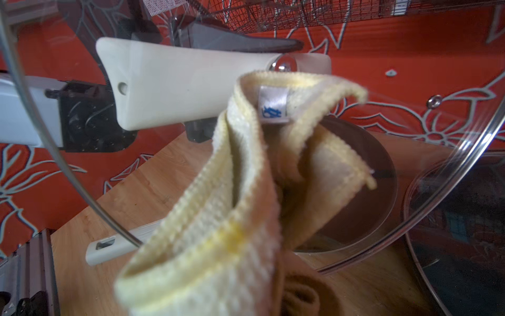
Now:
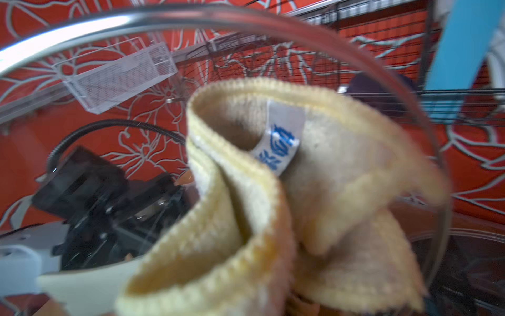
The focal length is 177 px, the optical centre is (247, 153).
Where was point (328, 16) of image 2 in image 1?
out of view
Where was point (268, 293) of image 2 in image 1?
moved
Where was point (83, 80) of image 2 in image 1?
out of view
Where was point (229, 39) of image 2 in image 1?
out of view
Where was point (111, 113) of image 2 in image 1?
hidden
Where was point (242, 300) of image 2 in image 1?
moved
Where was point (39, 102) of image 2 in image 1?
[49, 9]
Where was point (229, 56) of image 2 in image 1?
out of view
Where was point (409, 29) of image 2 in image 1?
out of view
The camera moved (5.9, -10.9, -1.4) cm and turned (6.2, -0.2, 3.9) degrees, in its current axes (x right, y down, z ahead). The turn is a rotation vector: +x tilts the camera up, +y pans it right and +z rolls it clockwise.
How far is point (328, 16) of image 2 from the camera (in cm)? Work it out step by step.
In image 1: out of view, so can't triangulate
Depth by eye ≈ 29.8 cm
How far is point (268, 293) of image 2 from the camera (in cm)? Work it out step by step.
In image 1: it moved, so can't triangulate
Depth by eye ≈ 5.8 cm
